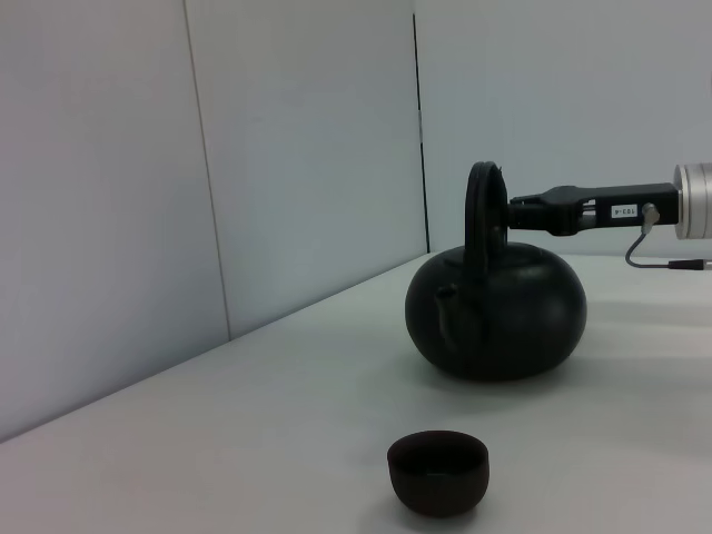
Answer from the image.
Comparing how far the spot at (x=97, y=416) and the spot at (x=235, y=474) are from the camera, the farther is the spot at (x=97, y=416).
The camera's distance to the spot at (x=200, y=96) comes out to 62.4 cm.
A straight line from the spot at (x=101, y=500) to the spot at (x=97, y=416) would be 13.5 cm long.
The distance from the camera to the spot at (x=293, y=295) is 75.0 cm.
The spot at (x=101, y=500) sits 39.4 cm from the camera.
